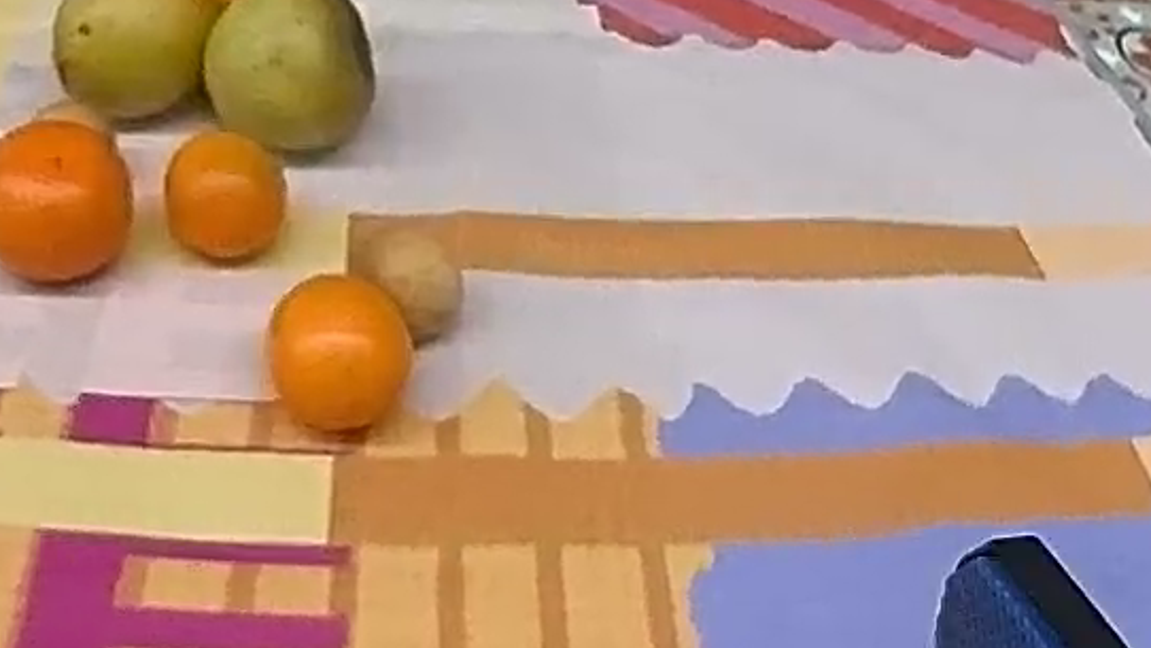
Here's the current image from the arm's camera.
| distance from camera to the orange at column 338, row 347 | 11 inches |
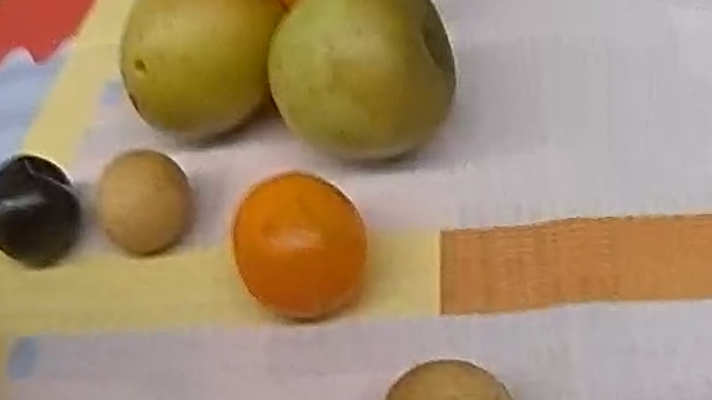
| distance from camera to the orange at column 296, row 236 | 7 inches |
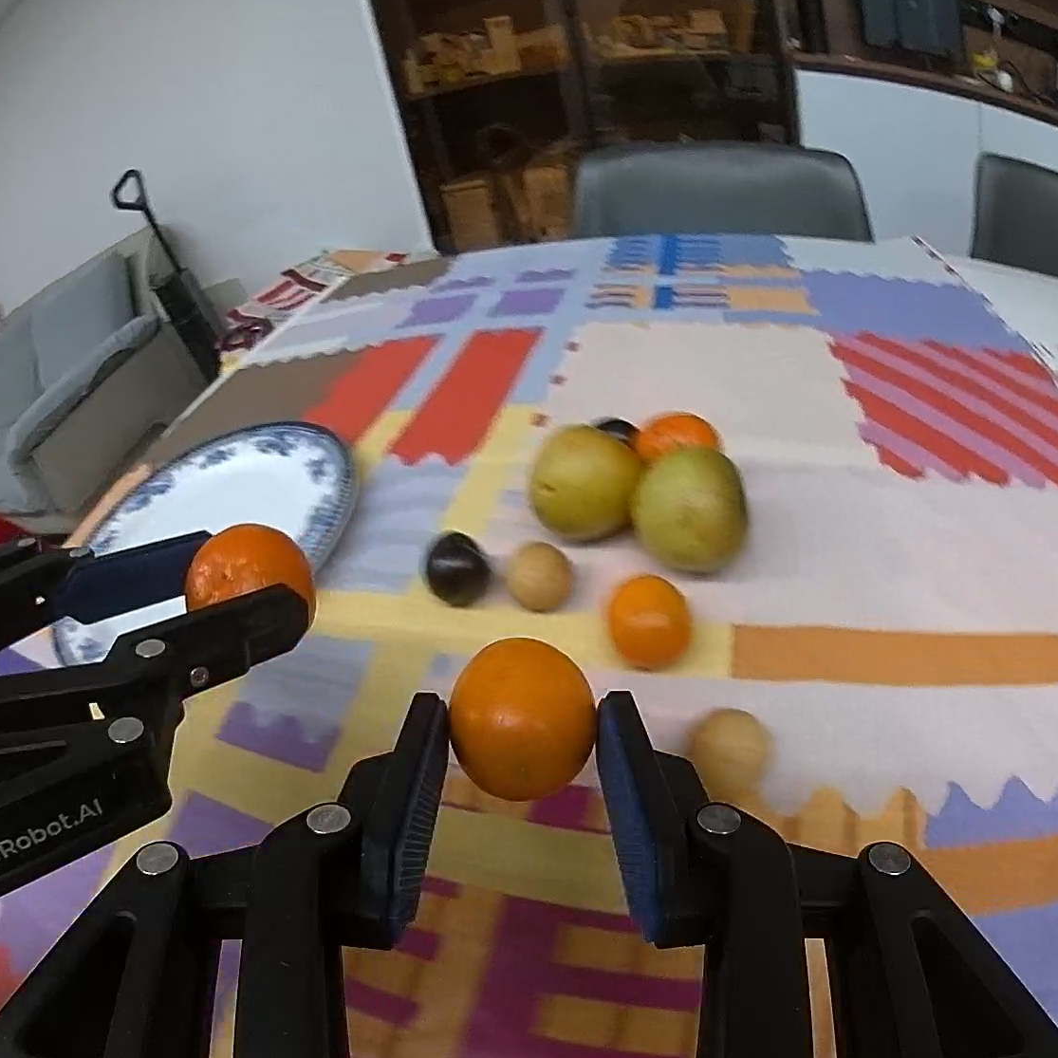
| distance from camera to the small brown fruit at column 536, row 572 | 9 inches |
